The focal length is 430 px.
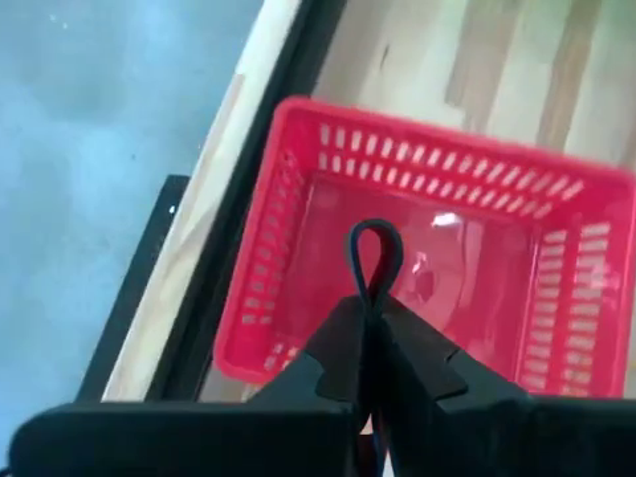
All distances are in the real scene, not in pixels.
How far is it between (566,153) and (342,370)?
0.698 ft

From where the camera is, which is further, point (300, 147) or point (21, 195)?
point (21, 195)

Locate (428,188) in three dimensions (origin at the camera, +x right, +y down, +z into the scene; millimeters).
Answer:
(54, -24, 208)

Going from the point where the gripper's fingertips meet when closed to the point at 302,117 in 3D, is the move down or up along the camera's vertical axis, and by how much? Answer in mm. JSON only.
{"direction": "up", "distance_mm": 68}

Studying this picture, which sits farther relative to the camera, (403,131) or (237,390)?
(237,390)

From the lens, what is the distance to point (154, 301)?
207mm

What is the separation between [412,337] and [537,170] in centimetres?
12.7

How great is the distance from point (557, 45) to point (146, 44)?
1.18 m

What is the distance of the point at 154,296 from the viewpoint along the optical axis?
0.21 m

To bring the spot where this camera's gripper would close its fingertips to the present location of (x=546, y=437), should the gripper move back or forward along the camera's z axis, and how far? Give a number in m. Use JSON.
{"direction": "back", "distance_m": 0.074}

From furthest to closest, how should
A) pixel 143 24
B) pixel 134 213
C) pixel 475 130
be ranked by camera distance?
pixel 143 24, pixel 134 213, pixel 475 130

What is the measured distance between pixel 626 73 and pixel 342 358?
0.25 m

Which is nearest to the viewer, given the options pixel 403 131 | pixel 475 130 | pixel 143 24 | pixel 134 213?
pixel 403 131

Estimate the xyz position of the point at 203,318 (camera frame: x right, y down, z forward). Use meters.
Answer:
(-0.054, 0.038, 0.203)

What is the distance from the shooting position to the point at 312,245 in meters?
0.21

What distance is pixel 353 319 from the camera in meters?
0.09

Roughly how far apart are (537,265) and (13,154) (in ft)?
4.29

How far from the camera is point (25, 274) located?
3.554 feet

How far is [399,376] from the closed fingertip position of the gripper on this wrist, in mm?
35

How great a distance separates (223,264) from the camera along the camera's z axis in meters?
0.21

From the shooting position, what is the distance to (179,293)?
0.20m

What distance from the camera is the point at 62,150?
1.13 m

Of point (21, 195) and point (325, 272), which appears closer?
point (325, 272)

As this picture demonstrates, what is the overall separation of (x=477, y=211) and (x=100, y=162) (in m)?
1.12

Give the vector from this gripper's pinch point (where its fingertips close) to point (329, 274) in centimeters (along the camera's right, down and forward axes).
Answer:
(-0.8, -0.2, 10.4)

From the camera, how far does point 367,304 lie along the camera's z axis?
0.320 feet

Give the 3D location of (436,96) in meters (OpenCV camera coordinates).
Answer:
(0.064, -0.076, 0.229)
